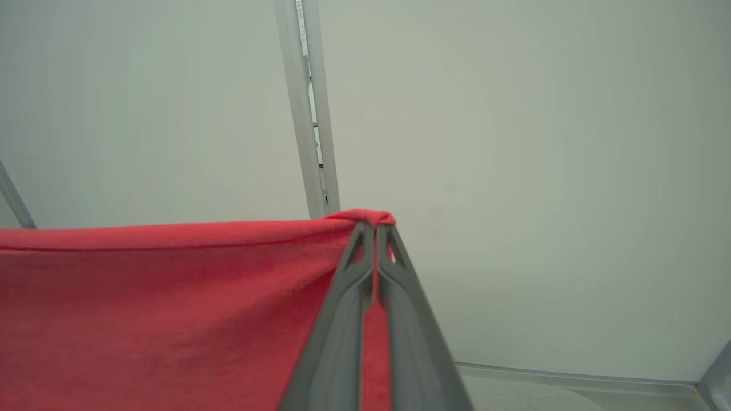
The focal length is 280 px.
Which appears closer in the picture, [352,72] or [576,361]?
[352,72]

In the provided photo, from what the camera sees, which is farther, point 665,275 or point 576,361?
point 576,361

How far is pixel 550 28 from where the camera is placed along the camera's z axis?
0.479m

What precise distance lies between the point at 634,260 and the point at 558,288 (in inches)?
6.53

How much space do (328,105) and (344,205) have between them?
22.6 cm

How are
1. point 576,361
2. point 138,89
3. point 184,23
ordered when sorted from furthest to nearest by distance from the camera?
point 576,361 → point 138,89 → point 184,23

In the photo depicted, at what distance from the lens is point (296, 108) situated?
59.9cm

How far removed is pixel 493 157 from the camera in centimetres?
57.7

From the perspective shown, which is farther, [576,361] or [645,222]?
[576,361]

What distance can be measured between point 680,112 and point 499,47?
355 mm

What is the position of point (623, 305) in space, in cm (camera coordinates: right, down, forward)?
(61.0, 23.8, 64.7)

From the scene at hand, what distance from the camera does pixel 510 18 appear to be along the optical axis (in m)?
0.484

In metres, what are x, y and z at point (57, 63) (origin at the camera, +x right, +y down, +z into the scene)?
(-0.749, -0.344, 0.640)

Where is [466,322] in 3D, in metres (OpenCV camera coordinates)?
(0.264, 0.310, 0.739)

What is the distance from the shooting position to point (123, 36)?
0.598 m

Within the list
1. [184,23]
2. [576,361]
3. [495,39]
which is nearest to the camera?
[495,39]

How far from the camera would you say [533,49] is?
0.496 m

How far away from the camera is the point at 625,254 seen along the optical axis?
60.3 centimetres

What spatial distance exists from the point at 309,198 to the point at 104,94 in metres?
0.555

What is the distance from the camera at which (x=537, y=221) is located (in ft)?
1.998

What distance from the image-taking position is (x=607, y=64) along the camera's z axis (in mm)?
484

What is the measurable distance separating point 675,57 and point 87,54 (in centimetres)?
120.4

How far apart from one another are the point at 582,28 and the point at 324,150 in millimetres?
526
